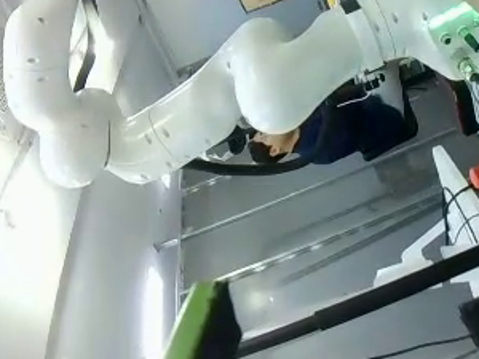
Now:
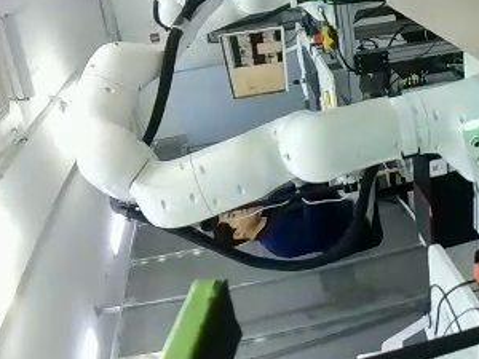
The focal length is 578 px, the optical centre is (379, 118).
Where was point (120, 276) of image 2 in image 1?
[174, 208]
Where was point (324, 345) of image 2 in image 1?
[379, 241]
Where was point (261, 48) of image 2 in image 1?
out of view
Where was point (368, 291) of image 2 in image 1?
[418, 178]
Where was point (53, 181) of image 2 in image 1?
hidden
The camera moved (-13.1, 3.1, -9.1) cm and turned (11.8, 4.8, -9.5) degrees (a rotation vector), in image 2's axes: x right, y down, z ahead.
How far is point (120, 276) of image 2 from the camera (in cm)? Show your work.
In image 1: (174, 208)
Lens distortion: too large to triangulate
Depth ≈ 409.3 cm
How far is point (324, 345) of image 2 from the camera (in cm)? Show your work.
In image 1: (379, 241)
Lens distortion: too large to triangulate
Depth ≈ 378.6 cm
